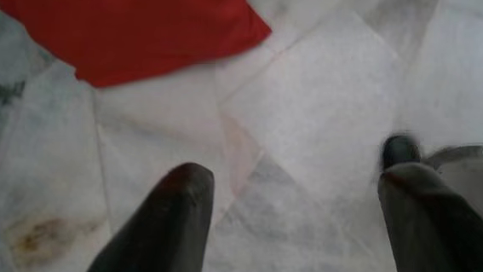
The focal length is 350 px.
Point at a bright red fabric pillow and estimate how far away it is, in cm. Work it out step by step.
Location: (125, 17)
Edge pixels: (19, 20), (261, 20)
Size in pixels = 261 − 19 = 242 px
Real size ≈ 37.0 cm
Depth = focal length × real size ÷ size in pixels = 350 × 37.0 ÷ 242 = 53.5 cm
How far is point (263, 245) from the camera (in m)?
0.673
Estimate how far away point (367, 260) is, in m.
0.648
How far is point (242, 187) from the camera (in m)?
0.669
